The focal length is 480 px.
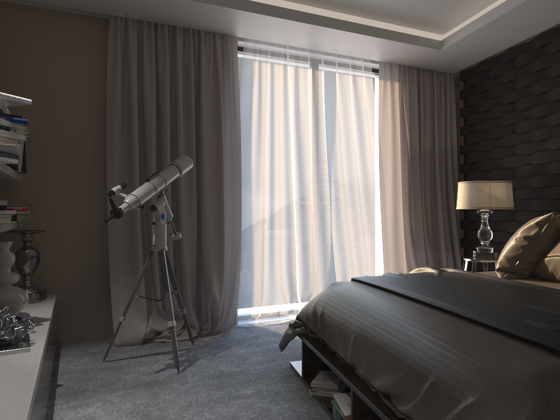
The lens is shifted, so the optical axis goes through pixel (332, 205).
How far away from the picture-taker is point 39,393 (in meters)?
1.93

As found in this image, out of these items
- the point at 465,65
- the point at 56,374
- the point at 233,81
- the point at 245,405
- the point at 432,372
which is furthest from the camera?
the point at 465,65

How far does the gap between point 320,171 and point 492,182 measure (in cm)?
157

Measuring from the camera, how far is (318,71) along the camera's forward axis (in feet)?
14.9

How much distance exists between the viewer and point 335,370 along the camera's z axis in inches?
88.7

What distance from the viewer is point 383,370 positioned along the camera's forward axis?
186 centimetres

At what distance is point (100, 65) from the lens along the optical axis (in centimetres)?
373

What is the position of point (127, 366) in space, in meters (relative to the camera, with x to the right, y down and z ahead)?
(-1.33, 1.04, 3.11)

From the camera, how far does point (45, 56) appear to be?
3556 mm

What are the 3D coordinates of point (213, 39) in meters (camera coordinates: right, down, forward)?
(-1.01, -1.41, 4.08)

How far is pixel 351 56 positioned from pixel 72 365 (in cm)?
348

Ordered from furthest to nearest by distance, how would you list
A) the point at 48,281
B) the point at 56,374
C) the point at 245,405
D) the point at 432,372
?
the point at 48,281 → the point at 56,374 → the point at 245,405 → the point at 432,372

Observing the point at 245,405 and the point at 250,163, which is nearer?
the point at 245,405

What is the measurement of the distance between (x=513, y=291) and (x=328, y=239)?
2504 millimetres

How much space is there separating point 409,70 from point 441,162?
3.39 ft

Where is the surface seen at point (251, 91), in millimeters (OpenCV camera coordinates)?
(-712, -999, 4232)

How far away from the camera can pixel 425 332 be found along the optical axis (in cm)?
179

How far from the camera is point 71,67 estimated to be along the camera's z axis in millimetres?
3637

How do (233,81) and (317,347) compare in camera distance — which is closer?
(317,347)

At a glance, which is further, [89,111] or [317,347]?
[89,111]

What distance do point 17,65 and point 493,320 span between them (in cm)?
363

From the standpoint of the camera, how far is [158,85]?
3850 millimetres

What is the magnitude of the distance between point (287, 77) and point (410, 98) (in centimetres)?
140
